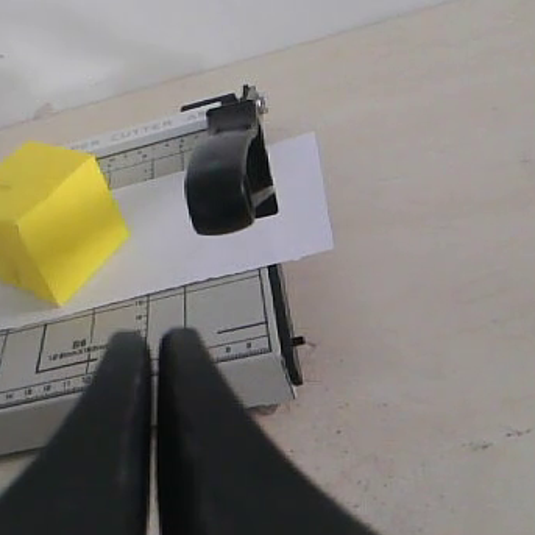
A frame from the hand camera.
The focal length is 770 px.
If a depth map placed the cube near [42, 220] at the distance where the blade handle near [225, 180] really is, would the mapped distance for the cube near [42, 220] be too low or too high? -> too low
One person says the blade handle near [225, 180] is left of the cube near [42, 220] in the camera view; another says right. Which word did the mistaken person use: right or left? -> left
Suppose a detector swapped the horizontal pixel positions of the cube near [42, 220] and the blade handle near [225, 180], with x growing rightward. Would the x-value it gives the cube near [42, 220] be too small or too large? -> too large
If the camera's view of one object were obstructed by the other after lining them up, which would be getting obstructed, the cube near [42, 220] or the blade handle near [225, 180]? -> the cube
